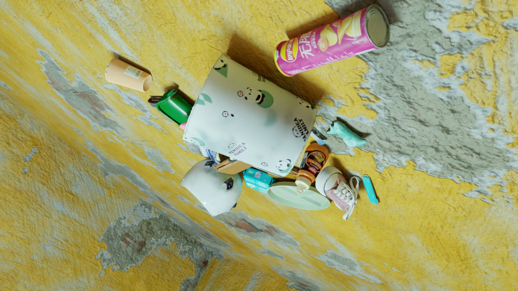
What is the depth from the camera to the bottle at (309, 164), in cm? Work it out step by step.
Opposite edges: (318, 143), (300, 193)
Actual size across the view ≈ 14.3 cm
Size in the image = sqrt((318 - 300)^2 + (193 - 143)^2) = 53 px
Focal length ≈ 370 px
Distance = focal length * actual size / size in the image = 370 * 14.3 / 53 = 99.8 cm
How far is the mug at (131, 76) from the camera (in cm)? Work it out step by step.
Opposite edges: (106, 67), (149, 87)
Actual size across the view ≈ 14.8 cm
Size in the image = sqrt((149 - 106)^2 + (87 - 67)^2) = 47 px
Distance = focal length * actual size / size in the image = 370 * 14.8 / 47 = 116.5 cm
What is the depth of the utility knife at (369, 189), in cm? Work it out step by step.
Opposite edges: (364, 174), (375, 204)
Actual size across the view ≈ 9.3 cm
Size in the image = sqrt((375 - 364)^2 + (204 - 174)^2) = 32 px
Distance = focal length * actual size / size in the image = 370 * 9.3 / 32 = 107.5 cm
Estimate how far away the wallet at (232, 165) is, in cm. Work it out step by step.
Opposite edges: (213, 166), (251, 166)
Actual size across the view ≈ 13.2 cm
Size in the image = 251 - 213 = 38 px
Distance = focal length * actual size / size in the image = 370 * 13.2 / 38 = 128.5 cm
